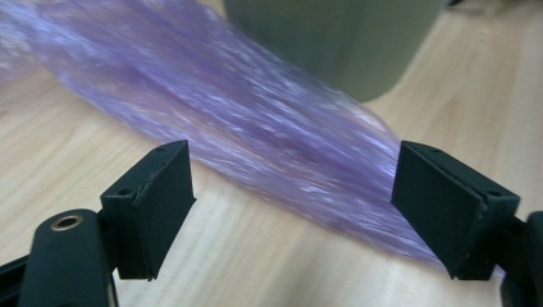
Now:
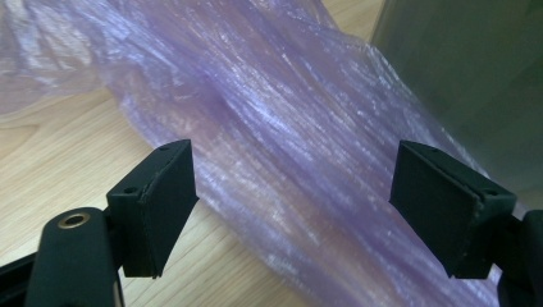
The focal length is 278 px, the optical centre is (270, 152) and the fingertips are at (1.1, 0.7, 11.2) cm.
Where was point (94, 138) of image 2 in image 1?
[47, 111]
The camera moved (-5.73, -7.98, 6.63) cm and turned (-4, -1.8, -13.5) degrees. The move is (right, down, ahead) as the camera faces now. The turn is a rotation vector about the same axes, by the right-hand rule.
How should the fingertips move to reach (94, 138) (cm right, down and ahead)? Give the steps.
In image 1: (47, 111)
Lens distortion: small
Without the rotation = (47, 111) rotated by (4, 1.8, 13.5) degrees = (75, 42)
Disparity in y = 42 - 138 = -96 px
Pixels from centre = 42 - 152 = -110 px
Depth = (focal length × move down - pixels from centre × move ahead) / disparity = (278 × (-7.98) - (-110) × 6.63) / (-96) = (-2218.44 - (-729.3)) / (-96) = -1489.14 / (-96) = 15.5 cm
Right of the camera = (x - centre x) × depth / focal length = (94 - 270) × 15.5 / 278 = -9.8 cm
Down from the camera = (y - centre y) × depth / focal length = (138 - 152) × 15.5 / 278 = -0.8 cm
From the fingertips = (right, down, depth) - fingertips = (-9.8, -0.8, 15.5) - (1.1, 0.7, 11.2) = (-10.9, -1.5, 4.3) cm
Would closing now pinch that exact spot? no
